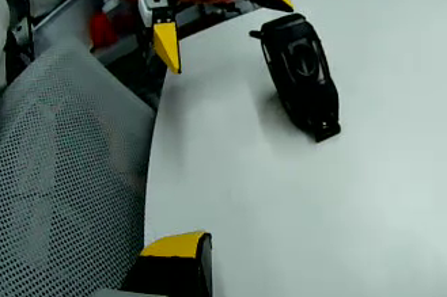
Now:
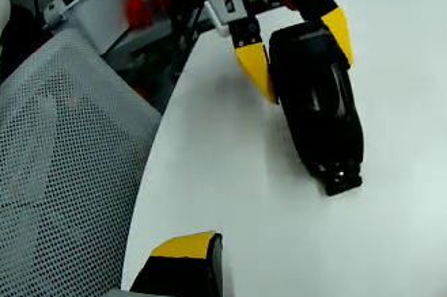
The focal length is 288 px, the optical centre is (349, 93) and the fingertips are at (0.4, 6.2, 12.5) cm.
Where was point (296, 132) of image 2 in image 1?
[288, 96]
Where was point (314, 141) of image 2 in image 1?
[303, 100]
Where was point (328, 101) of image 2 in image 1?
[312, 67]
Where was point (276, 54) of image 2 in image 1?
[268, 40]
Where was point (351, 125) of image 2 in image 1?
[330, 86]
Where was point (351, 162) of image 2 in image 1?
[332, 114]
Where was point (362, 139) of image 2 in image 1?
[337, 100]
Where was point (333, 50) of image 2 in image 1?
[312, 32]
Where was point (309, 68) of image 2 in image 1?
[296, 45]
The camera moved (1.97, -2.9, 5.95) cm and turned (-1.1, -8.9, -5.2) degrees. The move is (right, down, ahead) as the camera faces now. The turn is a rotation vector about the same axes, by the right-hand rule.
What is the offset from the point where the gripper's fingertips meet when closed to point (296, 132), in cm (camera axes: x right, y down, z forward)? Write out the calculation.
In image 1: (288, 96)
Lens distortion: small
With the camera's turn undone = (288, 96) rotated by (1.1, 8.9, 5.2) degrees = (334, 87)
Shift in y = 87 - 132 = -45 px
Pixels from centre = 87 - 93 = -6 px
Depth = (focal length * move down - pixels from centre * move ahead) / shift = (288 * (-2.9) - (-6) * 5.95) / (-45) = (-835.2 - (-35.7)) / (-45) = -799.5 / (-45) = 17.8 cm
Right of the camera = (x - centre x) * depth / focal length = (296 - 349) * 17.8 / 288 = -3.3 cm
Down from the camera = (y - centre y) * depth / focal length = (132 - 93) * 17.8 / 288 = 2.4 cm
Offset = (right, down, depth) - fingertips = (-3.3, 2.4, 17.8) - (0.4, 6.2, 12.5) = (-3.7, -3.8, 5.3) cm
Is that point where the fingertips would close? no
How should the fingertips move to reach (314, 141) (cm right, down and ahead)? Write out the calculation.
In image 1: (303, 100)
Lens distortion: small
With the camera's turn undone = (303, 100) rotated by (1.1, 8.9, 5.2) degrees = (348, 92)
Shift in y = 92 - 141 = -49 px
Pixels from centre = 92 - 93 = -1 px
Depth = (focal length * move down - pixels from centre * move ahead) / shift = (288 * (-2.9) - (-1) * 5.95) / (-49) = (-835.2 - (-5.95)) / (-49) = -829.25 / (-49) = 16.9 cm
Right of the camera = (x - centre x) * depth / focal length = (314 - 349) * 16.9 / 288 = -2.1 cm
Down from the camera = (y - centre y) * depth / focal length = (141 - 93) * 16.9 / 288 = 2.8 cm
Offset = (right, down, depth) - fingertips = (-2.1, 2.8, 16.9) - (0.4, 6.2, 12.5) = (-2.5, -3.4, 4.4) cm
Is that point where the fingertips would close? no
